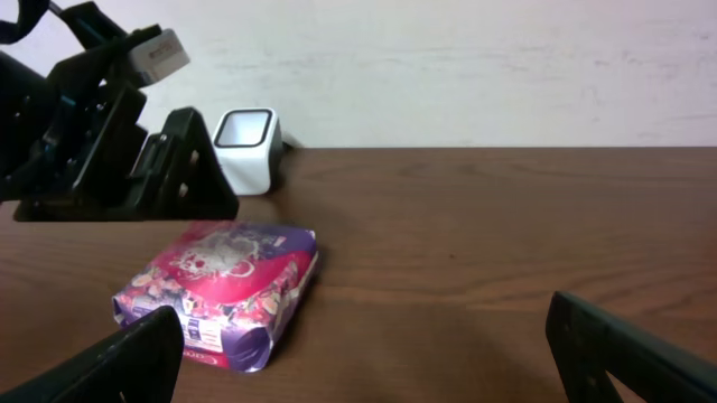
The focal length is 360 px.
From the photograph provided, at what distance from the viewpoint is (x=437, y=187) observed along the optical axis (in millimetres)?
479

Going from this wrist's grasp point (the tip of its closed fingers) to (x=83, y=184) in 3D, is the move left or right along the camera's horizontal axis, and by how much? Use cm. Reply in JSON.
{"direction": "left", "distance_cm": 12.2}

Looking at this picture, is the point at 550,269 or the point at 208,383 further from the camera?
the point at 550,269

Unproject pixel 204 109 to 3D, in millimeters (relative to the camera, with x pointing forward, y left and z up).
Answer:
(598, 249, 150)

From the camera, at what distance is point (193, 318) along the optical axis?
24.8 centimetres

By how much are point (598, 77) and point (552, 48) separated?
0.081m

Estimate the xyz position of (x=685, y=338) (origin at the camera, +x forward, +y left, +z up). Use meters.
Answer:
(0.267, -0.244, -0.103)

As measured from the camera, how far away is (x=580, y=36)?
48.4 centimetres

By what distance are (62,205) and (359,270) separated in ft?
0.790

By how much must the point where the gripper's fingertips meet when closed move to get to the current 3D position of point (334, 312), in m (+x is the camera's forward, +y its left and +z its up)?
(0.216, 0.018, -0.062)

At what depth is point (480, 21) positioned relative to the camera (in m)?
0.489

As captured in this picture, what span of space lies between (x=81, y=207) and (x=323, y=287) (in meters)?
0.211

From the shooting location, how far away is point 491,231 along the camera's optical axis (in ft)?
1.292

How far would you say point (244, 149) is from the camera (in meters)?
0.463

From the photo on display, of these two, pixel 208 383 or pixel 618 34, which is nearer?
pixel 208 383

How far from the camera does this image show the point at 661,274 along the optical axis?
0.322 meters

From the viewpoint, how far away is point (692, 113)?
1.699 feet

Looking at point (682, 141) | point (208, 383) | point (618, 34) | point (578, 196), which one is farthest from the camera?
point (682, 141)

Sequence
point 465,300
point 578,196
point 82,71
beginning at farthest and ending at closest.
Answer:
1. point 578,196
2. point 465,300
3. point 82,71

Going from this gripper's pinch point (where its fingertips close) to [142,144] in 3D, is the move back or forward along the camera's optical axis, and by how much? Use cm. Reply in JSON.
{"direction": "forward", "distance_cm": 9.8}

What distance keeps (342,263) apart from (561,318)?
0.284m

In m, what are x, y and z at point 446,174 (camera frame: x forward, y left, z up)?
(0.508, -0.127, 0.036)

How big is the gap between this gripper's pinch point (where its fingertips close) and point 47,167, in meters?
0.171

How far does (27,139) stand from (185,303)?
0.139m

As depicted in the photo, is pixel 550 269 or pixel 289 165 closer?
pixel 550 269

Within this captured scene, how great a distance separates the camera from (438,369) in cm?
25.9

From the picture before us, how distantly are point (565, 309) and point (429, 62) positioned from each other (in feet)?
1.614
